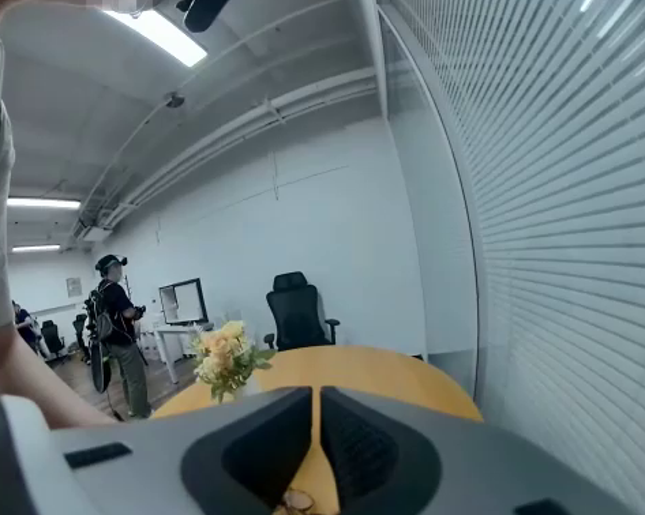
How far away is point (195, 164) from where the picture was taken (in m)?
2.36

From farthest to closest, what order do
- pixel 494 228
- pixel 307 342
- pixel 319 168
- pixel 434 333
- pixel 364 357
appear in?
pixel 319 168
pixel 307 342
pixel 434 333
pixel 364 357
pixel 494 228

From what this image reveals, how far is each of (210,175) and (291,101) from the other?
1683mm

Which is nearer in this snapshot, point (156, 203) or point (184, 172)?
point (184, 172)

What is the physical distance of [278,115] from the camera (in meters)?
1.90

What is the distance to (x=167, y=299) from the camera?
2108mm

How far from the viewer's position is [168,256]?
302.9 cm

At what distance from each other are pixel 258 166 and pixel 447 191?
7.753 feet

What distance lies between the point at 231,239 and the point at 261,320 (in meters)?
1.15

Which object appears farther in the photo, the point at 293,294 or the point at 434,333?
the point at 293,294

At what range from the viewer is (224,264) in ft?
8.62

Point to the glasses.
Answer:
[304, 512]

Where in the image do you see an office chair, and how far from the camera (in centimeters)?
(293, 309), 203.4 centimeters

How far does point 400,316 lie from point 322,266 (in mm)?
965

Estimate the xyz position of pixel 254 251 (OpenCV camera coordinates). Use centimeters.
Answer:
(-84.2, -8.7, 248.9)

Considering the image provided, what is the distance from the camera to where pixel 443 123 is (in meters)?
0.62

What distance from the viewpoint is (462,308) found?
0.74m

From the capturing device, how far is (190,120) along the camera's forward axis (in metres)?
2.49

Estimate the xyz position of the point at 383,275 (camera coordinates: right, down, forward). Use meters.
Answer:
(0.612, 0.176, 2.012)

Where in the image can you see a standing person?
(119, 323)
